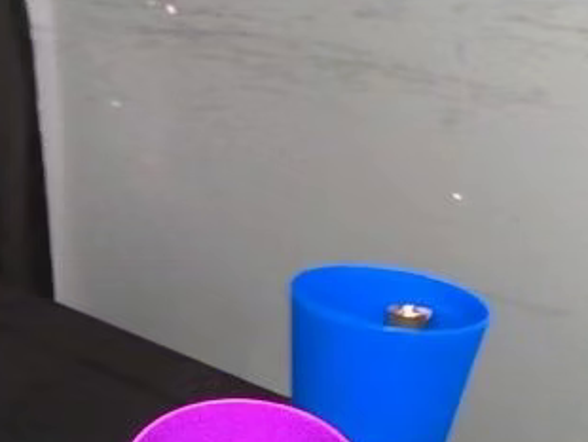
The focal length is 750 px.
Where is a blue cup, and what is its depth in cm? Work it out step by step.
Location: (378, 374)
Endpoints: (293, 355), (457, 410)
Size in the image = √((457 − 293)² + (410 − 355)²) = 173 px
True size ≈ 5.2 cm
Distance from the camera = focal length × true size ÷ size in the image = 750 × 5.2 ÷ 173 = 22.5 cm
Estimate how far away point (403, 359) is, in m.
0.214
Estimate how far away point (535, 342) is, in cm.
68.2
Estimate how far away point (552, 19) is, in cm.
57.5
